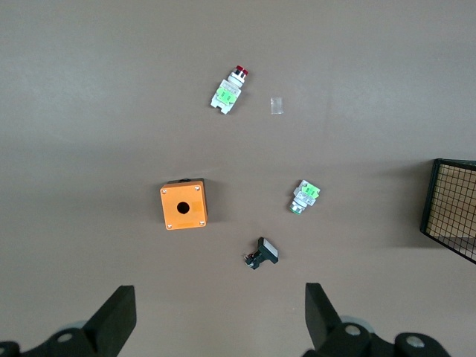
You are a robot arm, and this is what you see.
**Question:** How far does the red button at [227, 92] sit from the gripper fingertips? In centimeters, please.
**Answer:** 40.3

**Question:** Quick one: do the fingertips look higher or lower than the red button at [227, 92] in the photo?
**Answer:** lower

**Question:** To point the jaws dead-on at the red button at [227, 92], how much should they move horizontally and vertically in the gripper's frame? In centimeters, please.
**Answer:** 1.3 to the left and 18.7 up

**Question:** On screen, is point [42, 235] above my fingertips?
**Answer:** yes

